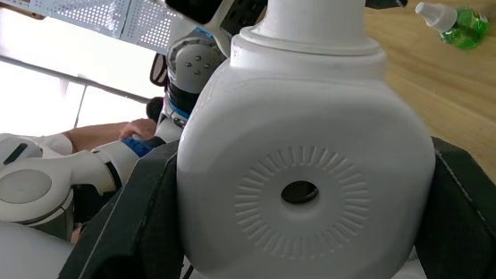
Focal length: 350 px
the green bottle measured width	4 centimeters
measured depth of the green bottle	38 centimeters
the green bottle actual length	8 centimeters
